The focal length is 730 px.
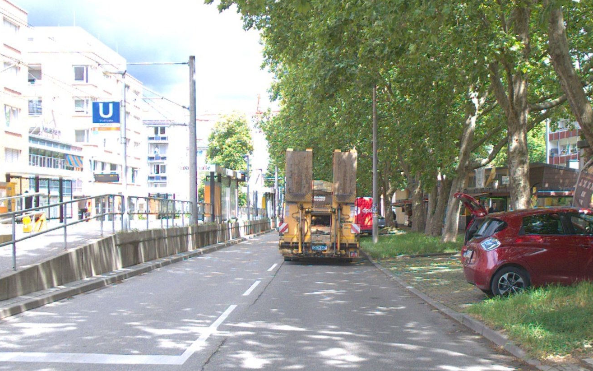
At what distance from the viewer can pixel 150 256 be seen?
20.8m

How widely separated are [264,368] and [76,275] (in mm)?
8287

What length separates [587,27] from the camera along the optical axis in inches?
446

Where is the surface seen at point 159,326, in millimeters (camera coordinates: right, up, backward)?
(-1902, -1867, -10155)

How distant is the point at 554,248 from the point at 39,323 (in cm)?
832

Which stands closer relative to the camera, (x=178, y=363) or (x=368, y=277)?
(x=178, y=363)

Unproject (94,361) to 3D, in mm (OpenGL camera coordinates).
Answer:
(-2116, -1761, -7677)

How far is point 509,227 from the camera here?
1259cm

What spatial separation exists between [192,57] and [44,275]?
17199mm

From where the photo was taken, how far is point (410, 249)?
26.4 metres

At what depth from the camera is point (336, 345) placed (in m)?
8.87

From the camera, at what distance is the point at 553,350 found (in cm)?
788

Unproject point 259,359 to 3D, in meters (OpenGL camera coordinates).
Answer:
(-0.40, -1.79, -7.83)

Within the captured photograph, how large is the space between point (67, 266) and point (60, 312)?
9.56 ft

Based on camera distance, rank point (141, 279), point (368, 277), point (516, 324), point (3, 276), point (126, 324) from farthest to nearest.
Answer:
point (368, 277) → point (141, 279) → point (3, 276) → point (126, 324) → point (516, 324)

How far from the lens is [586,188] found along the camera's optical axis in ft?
70.0

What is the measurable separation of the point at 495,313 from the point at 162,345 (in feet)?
14.6

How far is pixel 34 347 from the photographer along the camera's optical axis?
8.49 meters

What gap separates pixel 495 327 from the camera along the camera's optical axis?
942 cm

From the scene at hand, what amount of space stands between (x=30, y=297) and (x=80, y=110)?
59.0 m

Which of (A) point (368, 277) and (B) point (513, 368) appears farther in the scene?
(A) point (368, 277)

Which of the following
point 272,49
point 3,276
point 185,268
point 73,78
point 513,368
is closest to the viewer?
point 513,368

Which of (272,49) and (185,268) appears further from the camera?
(272,49)
